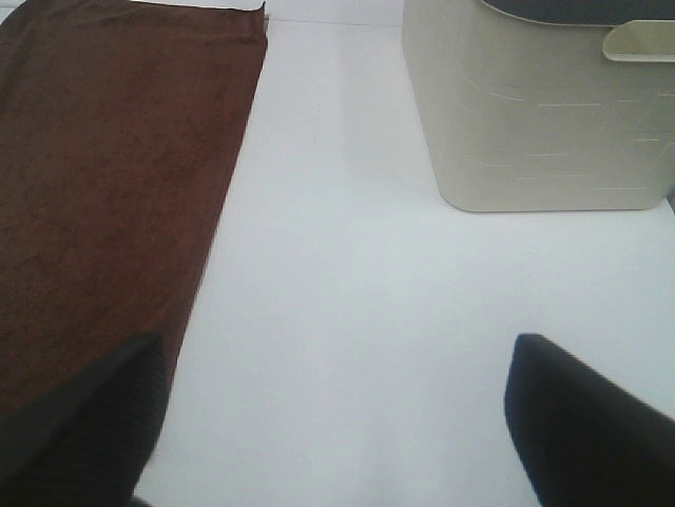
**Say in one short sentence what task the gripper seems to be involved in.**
The task isn't clear, as the gripper is just open over an empty stretch of surface and holding nothing.

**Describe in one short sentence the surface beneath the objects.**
The objects are on a smooth, plain white tabletop.

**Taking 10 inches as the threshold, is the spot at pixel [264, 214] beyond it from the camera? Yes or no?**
yes

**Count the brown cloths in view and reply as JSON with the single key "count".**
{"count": 1}

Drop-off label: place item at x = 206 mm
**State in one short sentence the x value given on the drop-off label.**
The drop-off label gives an x value of 206 mm.

